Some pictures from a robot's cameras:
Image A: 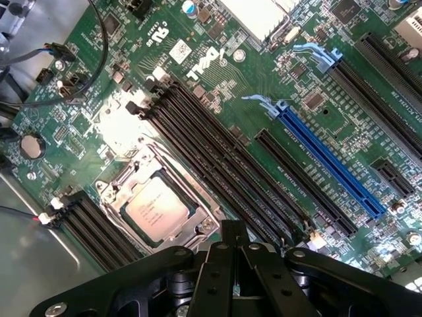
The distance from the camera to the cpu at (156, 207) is 19.7 centimetres.
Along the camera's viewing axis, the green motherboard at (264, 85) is 17.1 centimetres out.
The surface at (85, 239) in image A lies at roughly 22.5 centimetres from the camera.
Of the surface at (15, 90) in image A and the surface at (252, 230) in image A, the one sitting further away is the surface at (15, 90) in image A.
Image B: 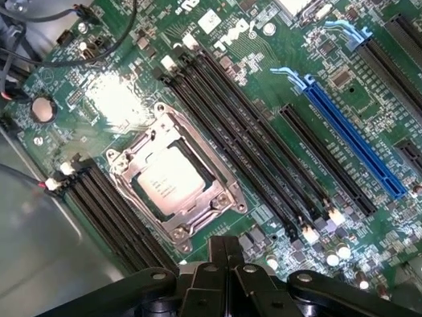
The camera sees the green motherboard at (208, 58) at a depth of 21.7 centimetres.
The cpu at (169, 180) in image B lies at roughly 23.4 centimetres from the camera.
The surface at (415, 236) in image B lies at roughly 21.1 centimetres from the camera.
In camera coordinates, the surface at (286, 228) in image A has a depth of 18.0 centimetres.
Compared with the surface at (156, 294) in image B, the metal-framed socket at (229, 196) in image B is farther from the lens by 13.3 centimetres.
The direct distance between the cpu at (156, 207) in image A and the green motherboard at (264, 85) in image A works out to 11.7 centimetres.
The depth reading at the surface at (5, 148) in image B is 25.5 centimetres.
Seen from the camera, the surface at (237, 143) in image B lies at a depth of 22.3 centimetres.
